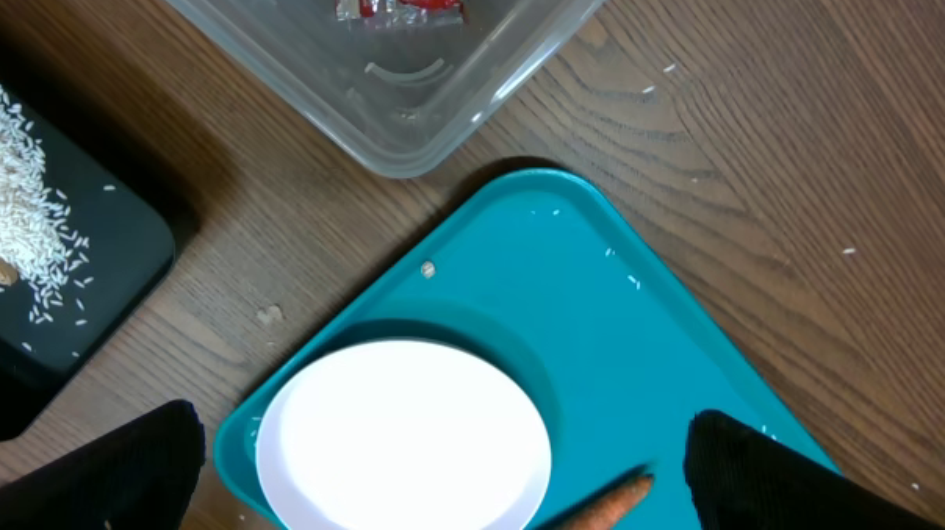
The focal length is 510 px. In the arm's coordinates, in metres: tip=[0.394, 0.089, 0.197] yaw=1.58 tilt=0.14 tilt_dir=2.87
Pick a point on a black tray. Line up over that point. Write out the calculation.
Black tray: at (3, 379)
Spot straight below the gripper: (429, 197)
Offset right in the picture ≈ -0.262 m
Offset up in the picture ≈ -0.115 m
Picture right, in the arm's axes = (cos(yaw), sin(yaw)) = (cos(1.58), sin(1.58)) = (-0.009, 1.000)
Picture up, in the arm's axes = (-sin(yaw), cos(yaw)) = (-1.000, -0.009)
Move = offset right · picture right + offset up · picture up = -0.262 · (-0.009, 1.000) + (-0.115) · (-1.000, -0.009) = (0.117, -0.261) m
New position = tip + move = (0.394, 0.089) + (0.117, -0.261) = (0.511, -0.172) m
Distance to move = √(0.117² + (-0.261)²) = 0.286 m
Lined up before the move (within 0.02 m)? 0.286 ≥ 0.02, so no
